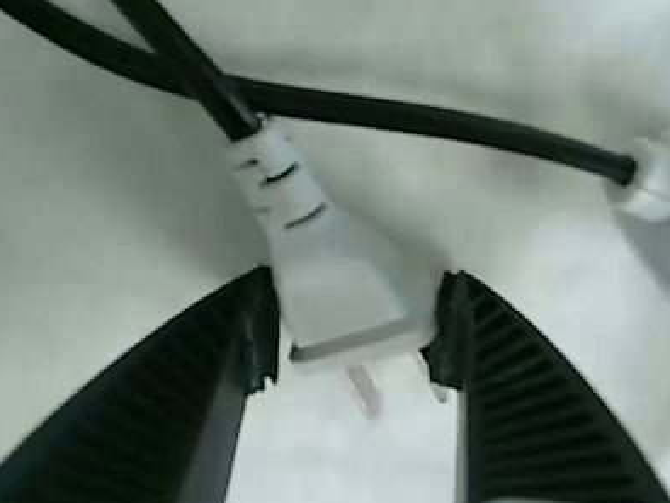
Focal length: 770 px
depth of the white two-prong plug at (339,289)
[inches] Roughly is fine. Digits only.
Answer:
4
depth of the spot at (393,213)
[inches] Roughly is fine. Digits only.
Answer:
5
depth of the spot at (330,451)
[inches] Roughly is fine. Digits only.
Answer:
5
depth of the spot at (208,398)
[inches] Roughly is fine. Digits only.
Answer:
4
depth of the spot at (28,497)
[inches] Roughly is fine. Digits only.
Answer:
3
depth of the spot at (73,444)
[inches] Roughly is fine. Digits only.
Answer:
4
